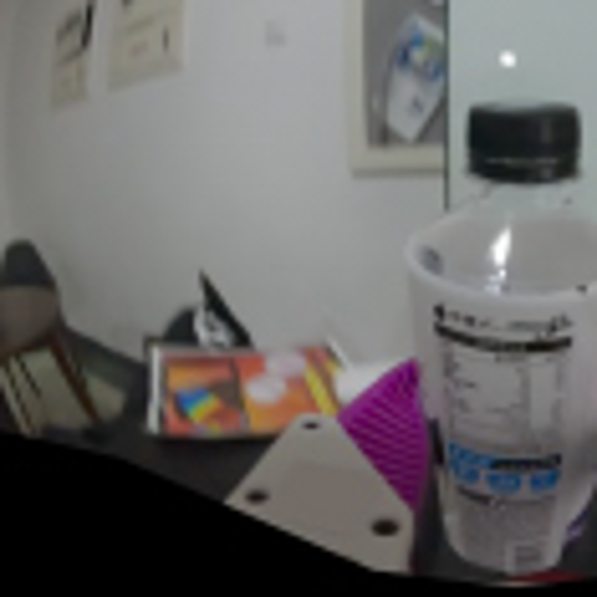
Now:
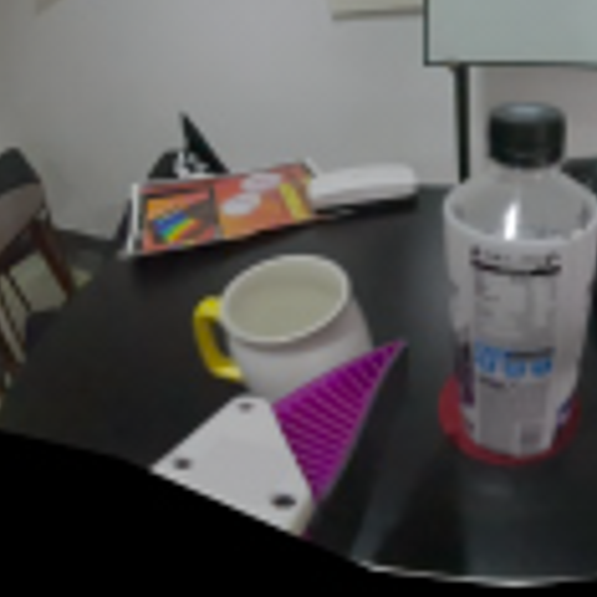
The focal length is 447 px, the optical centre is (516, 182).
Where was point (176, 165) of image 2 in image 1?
[195, 323]
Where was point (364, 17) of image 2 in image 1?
[384, 175]
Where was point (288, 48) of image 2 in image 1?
[308, 201]
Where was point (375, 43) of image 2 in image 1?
[395, 201]
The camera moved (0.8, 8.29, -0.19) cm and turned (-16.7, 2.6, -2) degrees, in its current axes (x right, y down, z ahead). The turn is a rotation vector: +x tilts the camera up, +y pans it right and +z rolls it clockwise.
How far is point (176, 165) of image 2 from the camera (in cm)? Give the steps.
Match in image 1: (195, 323)
Lens distortion: too large to triangulate
Depth by eye ≈ 63.8 cm
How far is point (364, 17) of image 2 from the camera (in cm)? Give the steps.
Match in image 1: (384, 175)
Lens distortion: too large to triangulate
Depth by eye ≈ 116.0 cm
